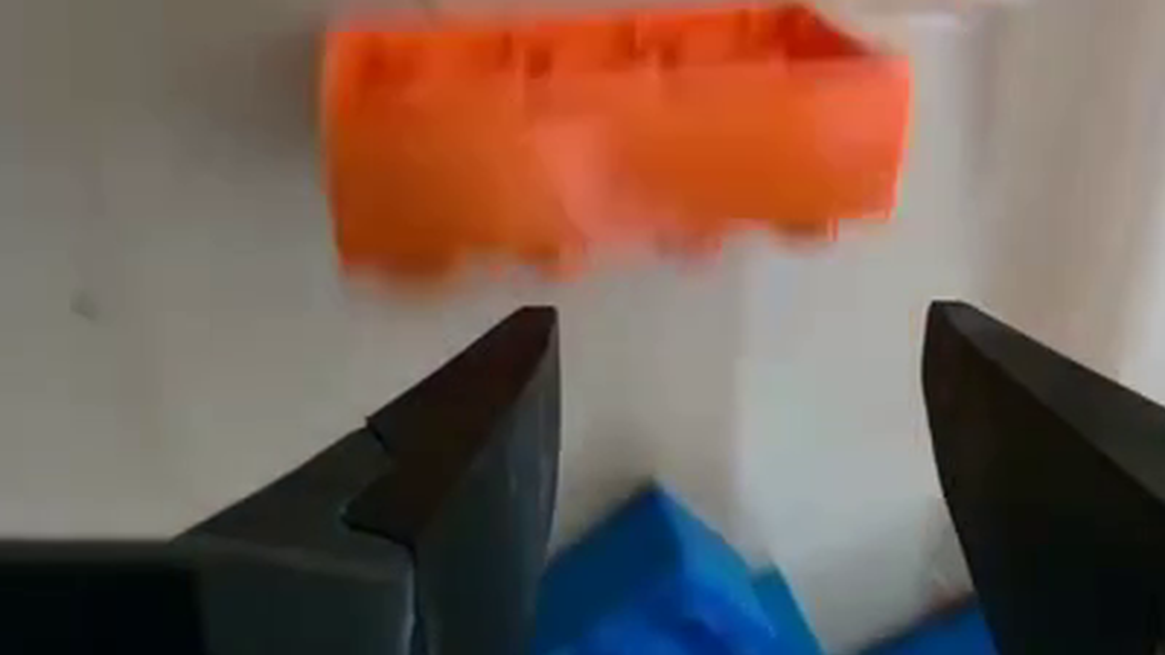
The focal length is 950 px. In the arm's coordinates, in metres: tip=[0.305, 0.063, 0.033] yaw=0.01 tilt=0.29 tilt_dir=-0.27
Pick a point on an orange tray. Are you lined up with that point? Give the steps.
Orange tray: at (543, 141)
Where the gripper would land: (644, 211)
Gap right in the image ~ -0.019 m
Gap up in the image ~ 0.024 m
Image right, in the arm's axes = (cos(yaw), sin(yaw)) = (cos(0.01), sin(0.01)) = (1.000, 0.010)
Image up, in the arm's axes = (-sin(yaw), cos(yaw)) = (-0.010, 1.000)
Move = gap right * image right + gap up * image up = -0.019 * (1.000, 0.010) + 0.024 * (-0.010, 1.000) = (-0.019, 0.024) m
Goal = tip + move = (0.305, 0.063) + (-0.019, 0.024) = (0.286, 0.087) m
Distance to move = sqrt((-0.019)**2 + 0.024**2) = 0.031 m
Lined up (within 0.02 m)? 0.031 >= 0.02, so no
